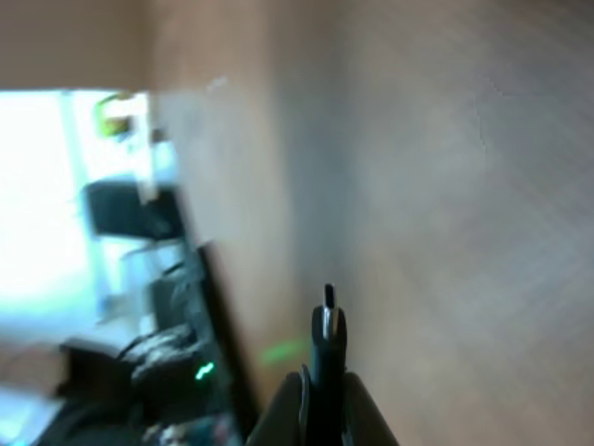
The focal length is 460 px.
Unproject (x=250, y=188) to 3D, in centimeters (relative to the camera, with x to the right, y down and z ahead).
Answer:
(-3.2, -2.4, 32.7)

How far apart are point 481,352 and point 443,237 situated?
0.04 m

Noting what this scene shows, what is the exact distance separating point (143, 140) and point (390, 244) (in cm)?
195.7

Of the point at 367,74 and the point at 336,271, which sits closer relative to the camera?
the point at 367,74

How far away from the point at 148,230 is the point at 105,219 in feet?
0.73

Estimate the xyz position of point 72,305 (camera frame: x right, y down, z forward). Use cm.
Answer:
(-136.4, 50.5, 286.8)

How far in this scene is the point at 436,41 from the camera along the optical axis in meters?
0.13

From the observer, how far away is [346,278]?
8.19 inches

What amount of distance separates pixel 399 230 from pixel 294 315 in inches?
5.38

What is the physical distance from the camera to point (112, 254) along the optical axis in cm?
275.3

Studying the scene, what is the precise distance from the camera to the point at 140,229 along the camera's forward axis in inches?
98.41

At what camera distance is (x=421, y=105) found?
14.2cm

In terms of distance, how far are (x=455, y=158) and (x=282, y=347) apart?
8.54 inches

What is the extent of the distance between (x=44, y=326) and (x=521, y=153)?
3.27 m

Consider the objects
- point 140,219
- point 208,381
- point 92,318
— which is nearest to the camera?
point 208,381

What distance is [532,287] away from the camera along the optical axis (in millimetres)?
112

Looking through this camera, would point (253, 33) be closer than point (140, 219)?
Yes

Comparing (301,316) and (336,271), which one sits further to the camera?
(301,316)

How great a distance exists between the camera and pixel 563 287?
4.07 inches

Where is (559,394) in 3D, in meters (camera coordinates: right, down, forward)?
(0.065, 0.042, 0.108)

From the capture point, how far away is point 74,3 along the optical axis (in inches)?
25.53

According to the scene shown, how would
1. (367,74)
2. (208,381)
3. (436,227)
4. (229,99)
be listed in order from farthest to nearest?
(208,381) > (229,99) > (367,74) > (436,227)

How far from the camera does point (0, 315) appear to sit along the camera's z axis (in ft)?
8.95
